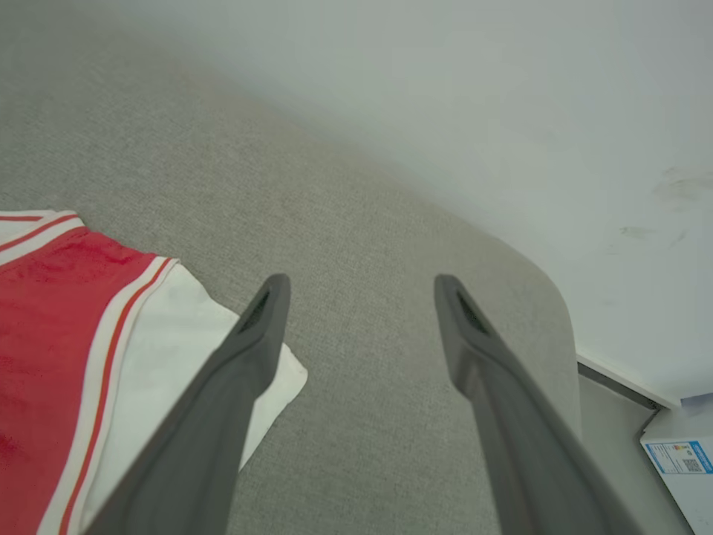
Compute the depth of the blue label at (680, 458) in camera coordinates. [inches] A rough figure will do. Use a full sentence.
Answer: From where the picture was taken, the blue label at (680, 458) is about 32 inches away.
Estimate how far from the lens the pale wall at (549, 111) is. [inches] A rough figure will do. Use a full sentence.
Answer: The pale wall at (549, 111) has a depth from the camera of 17 inches.
what depth is pixel (596, 50) at
[inches] A rough figure will do. Use a full sentence.
Answer: The range from the camera to pixel (596, 50) is 15 inches.
As seen in the photo, which lies farther from the camera: pixel (159, 409) or pixel (232, 233)? Use a full sentence.
Answer: Between pixel (159, 409) and pixel (232, 233), the more distant from the lens is pixel (232, 233).
Which of these is closer to the viewer: pixel (176, 211) or pixel (289, 73)? Use a full sentence.
Answer: Of pixel (176, 211) and pixel (289, 73), the one in front from the camera's view is pixel (176, 211).
How far away does pixel (308, 189) sit from the point where this was shot? [inches] A rough figure will do. Use a full sentence.
Answer: The distance from the camera to pixel (308, 189) comes out to 13 inches.
Distance, pixel (289, 73) to the blue label at (680, 458)? [inches] A rough figure will do. Use a full sentence.
Answer: From pixel (289, 73) to the blue label at (680, 458) it is 45 inches.
Compute the depth of pixel (408, 397) in camera coordinates. [inches] A rough figure will do. Use a full sentence.
Answer: From the lens, pixel (408, 397) is about 11 inches away.
